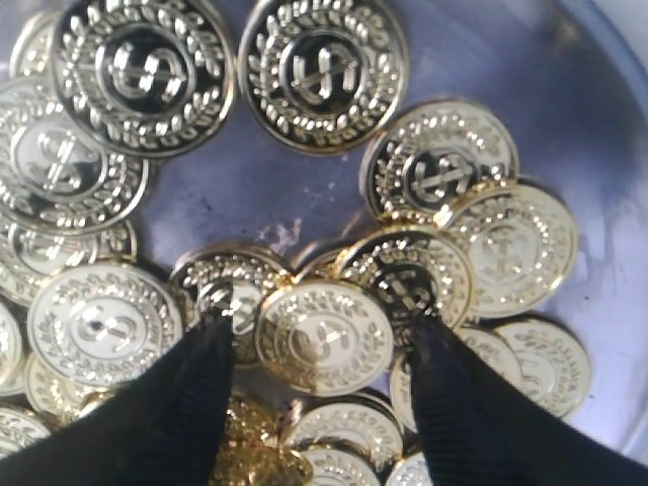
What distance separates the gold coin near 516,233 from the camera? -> About 0.116 metres.
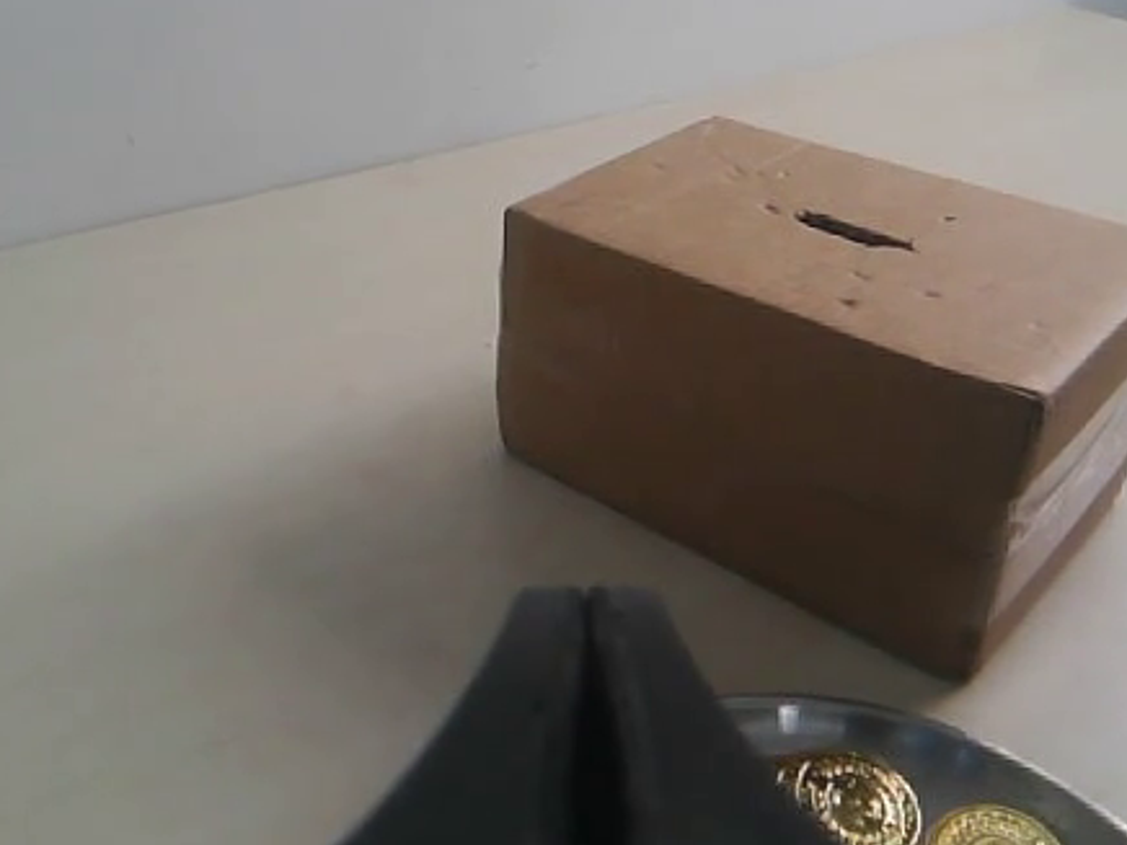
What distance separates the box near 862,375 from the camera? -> About 0.371 metres.
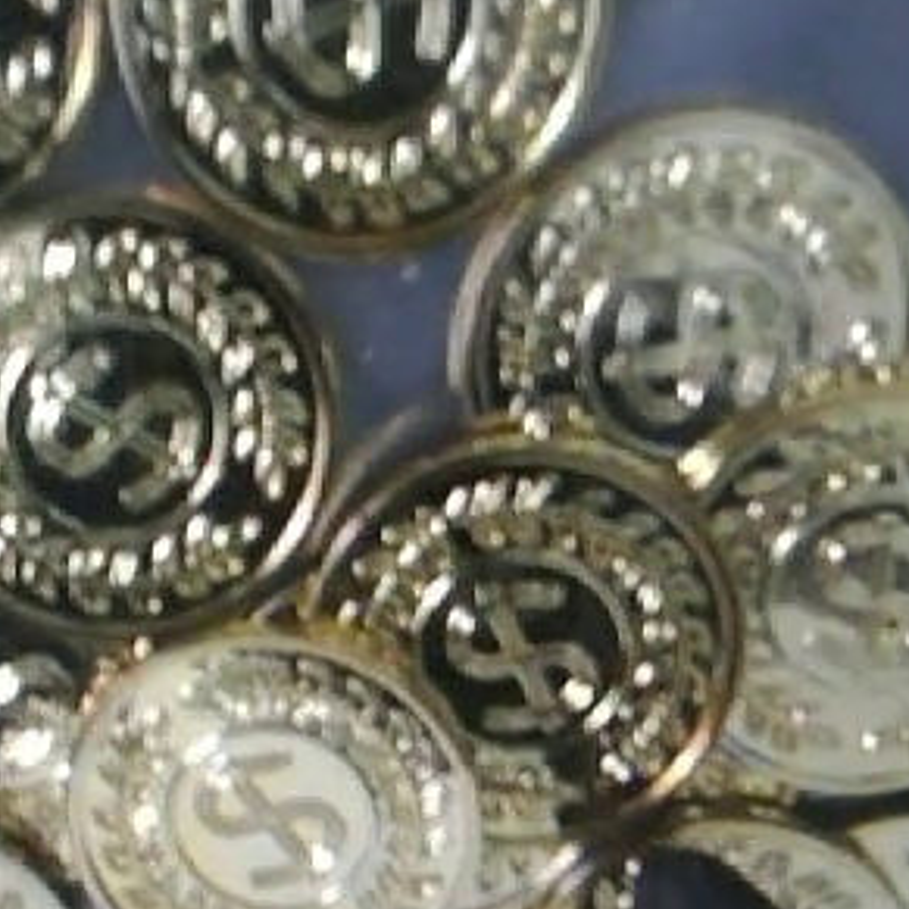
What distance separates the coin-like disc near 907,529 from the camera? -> About 0.119 metres.
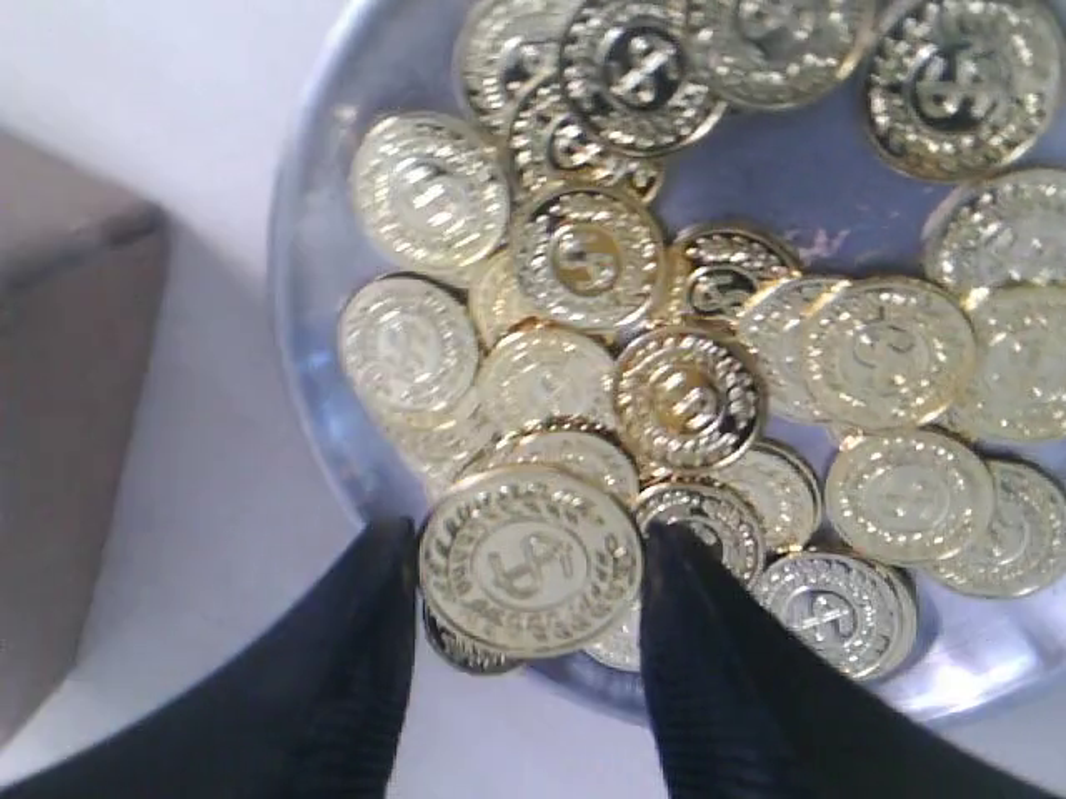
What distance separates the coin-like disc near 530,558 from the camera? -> About 0.122 metres.
